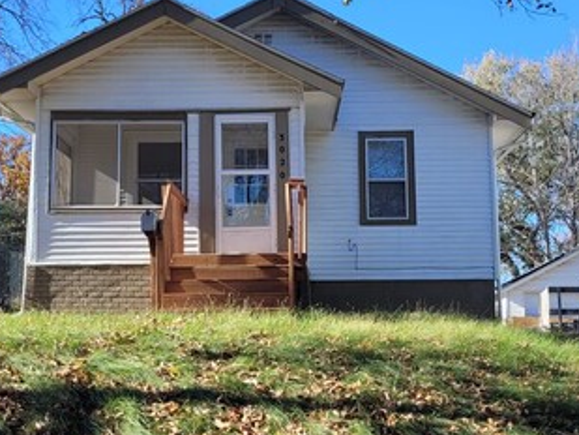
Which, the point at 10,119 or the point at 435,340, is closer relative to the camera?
the point at 435,340

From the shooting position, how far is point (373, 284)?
13843 millimetres

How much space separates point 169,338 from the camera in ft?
22.2

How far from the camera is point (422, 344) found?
7.22 m

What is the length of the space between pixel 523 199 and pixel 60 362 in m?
34.2

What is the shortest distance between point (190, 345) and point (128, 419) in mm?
1611

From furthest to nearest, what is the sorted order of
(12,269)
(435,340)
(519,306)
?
1. (519,306)
2. (12,269)
3. (435,340)

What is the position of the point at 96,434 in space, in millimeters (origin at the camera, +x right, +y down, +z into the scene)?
(-1060, 1191, 4753)

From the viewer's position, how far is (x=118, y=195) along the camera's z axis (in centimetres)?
1306

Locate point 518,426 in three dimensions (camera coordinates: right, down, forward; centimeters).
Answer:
(142, 130, 528)

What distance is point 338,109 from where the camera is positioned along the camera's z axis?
13.8 metres

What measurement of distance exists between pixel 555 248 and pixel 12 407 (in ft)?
121

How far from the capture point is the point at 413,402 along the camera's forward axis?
18.2 feet

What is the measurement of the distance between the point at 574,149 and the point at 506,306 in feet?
23.8

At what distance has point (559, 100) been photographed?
35.6 metres

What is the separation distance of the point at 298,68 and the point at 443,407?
24.5ft

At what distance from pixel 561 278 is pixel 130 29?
24.5 metres

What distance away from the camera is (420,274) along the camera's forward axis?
13.9m

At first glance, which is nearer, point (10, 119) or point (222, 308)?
point (222, 308)

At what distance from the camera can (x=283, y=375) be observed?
19.2 ft

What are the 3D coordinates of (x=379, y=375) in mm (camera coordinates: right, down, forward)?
(636, 1117, 6036)

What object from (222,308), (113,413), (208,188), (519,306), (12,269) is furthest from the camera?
(519,306)
